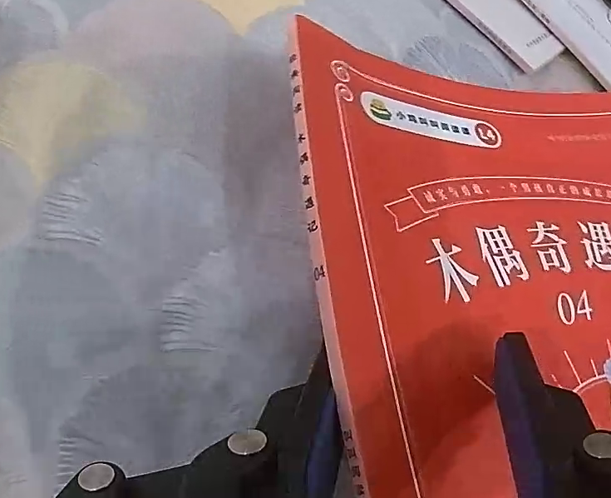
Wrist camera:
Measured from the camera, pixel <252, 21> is 7 in away.
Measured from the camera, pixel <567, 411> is 3 in away.
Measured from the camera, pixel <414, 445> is 4 in away.
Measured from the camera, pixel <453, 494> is 4 in away.
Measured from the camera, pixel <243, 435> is 3 in away.
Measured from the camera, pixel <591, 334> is 5 in away.
